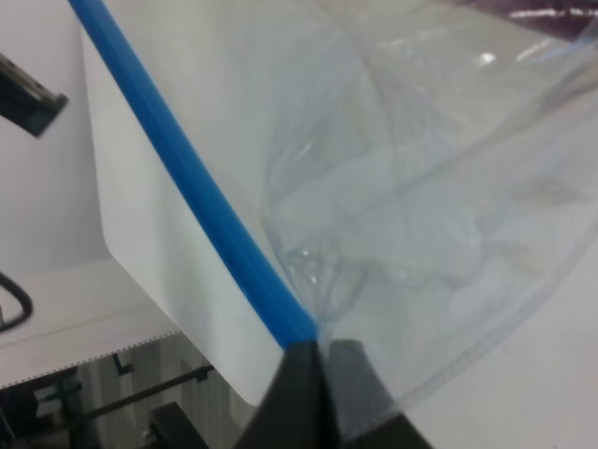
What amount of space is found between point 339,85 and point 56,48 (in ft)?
1.52

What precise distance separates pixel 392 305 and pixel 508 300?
68 mm

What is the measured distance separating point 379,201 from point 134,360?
2.61 metres

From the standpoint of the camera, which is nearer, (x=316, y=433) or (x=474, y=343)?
(x=316, y=433)

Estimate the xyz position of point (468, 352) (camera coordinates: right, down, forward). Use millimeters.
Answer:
(80, 60, 286)

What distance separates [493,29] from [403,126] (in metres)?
0.06

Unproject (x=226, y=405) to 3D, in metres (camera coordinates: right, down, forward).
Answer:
(-0.232, 0.577, 1.944)

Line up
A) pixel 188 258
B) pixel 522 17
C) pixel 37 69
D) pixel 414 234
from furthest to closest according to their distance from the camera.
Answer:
pixel 37 69 > pixel 188 258 > pixel 414 234 > pixel 522 17

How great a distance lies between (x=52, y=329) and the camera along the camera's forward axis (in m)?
1.31

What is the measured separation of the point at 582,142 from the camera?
228mm

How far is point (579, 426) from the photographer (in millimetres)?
246

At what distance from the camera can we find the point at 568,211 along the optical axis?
0.24m

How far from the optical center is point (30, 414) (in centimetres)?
341.0

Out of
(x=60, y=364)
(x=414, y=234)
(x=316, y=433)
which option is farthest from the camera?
(x=60, y=364)

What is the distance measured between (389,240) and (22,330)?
45.27 inches

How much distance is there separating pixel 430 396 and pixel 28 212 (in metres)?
0.64

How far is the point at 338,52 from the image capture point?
33.6 cm

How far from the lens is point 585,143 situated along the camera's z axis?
22.8cm

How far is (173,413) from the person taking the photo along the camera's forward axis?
22.40 inches

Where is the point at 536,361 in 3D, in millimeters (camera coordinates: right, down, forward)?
(100, 58, 258)

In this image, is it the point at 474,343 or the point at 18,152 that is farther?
the point at 18,152

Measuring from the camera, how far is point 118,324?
141.6 centimetres

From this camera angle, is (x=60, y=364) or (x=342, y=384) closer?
(x=342, y=384)
